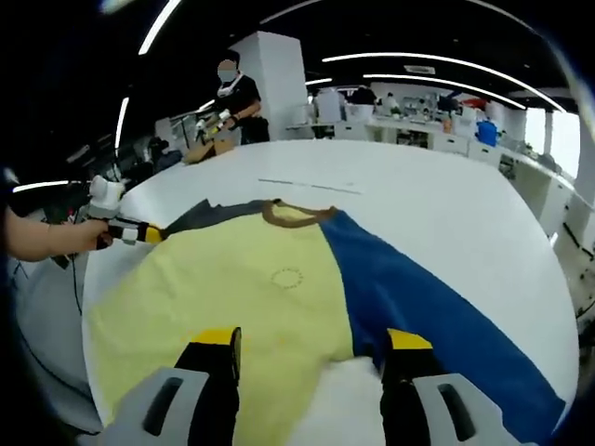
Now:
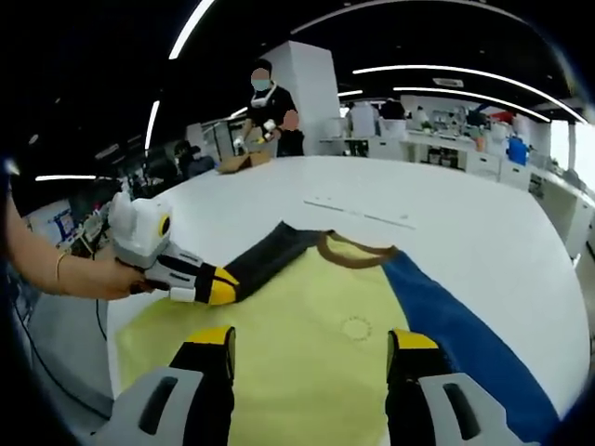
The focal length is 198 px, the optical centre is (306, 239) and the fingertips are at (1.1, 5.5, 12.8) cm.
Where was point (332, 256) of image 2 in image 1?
[273, 220]
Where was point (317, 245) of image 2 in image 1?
[262, 212]
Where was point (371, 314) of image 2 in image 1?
[304, 266]
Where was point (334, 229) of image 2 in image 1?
[280, 198]
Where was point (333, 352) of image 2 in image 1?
[264, 300]
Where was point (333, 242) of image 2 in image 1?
[277, 208]
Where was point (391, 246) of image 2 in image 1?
[331, 207]
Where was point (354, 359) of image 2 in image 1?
[284, 305]
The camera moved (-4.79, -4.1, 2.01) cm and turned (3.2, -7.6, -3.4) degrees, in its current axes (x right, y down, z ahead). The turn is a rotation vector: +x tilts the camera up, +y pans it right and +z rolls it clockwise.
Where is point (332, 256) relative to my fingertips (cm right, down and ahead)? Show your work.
Match in image 1: (273, 220)
Lens distortion: small
With the camera's turn undone = (273, 220) rotated by (-3.2, 7.6, 3.4) degrees = (300, 230)
Parallax in x = 300 − 332 = -32 px
Pixels from centre = 300 − 306 = -6 px
Depth = (focal length × move right − pixels from centre × move ahead) ÷ parallax = (198 × (-4.79) − (-6) × 2.01) ÷ (-32) = (-948.42 − (-12.06)) ÷ (-32) = -936.36 ÷ (-32) = 29.3 cm
Right of the camera = (x − centre x) × depth ÷ focal length = (332 − 306) × 29.3 ÷ 198 = 3.8 cm
Down from the camera = (y − centre y) × depth ÷ focal length = (256 − 239) × 29.3 ÷ 198 = 2.5 cm
Offset = (right, down, depth) − fingertips = (3.8, 2.5, 29.3) − (1.1, 5.5, 12.8) = (2.7, -3.0, 16.5) cm
Between the fingers? no
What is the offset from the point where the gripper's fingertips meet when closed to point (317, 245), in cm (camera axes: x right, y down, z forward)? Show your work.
Match in image 1: (262, 212)
Lens distortion: small
With the camera's turn undone = (262, 212) rotated by (-3.2, 7.6, 3.4) degrees = (290, 222)
Parallax in x = 290 − 317 = -27 px
Pixels from centre = 290 − 306 = -16 px
Depth = (focal length × move right − pixels from centre × move ahead) ÷ parallax = (198 × (-4.79) − (-16) × 2.01) ÷ (-27) = (-948.42 − (-32.16)) ÷ (-27) = -916.26 ÷ (-27) = 33.9 cm
Right of the camera = (x − centre x) × depth ÷ focal length = (317 − 306) × 33.9 ÷ 198 = 1.9 cm
Down from the camera = (y − centre y) × depth ÷ focal length = (245 − 239) × 33.9 ÷ 198 = 1.0 cm
Offset = (right, down, depth) − fingertips = (1.9, 1.0, 33.9) − (1.1, 5.5, 12.8) = (0.8, -4.5, 21.1) cm
Between the fingers? no
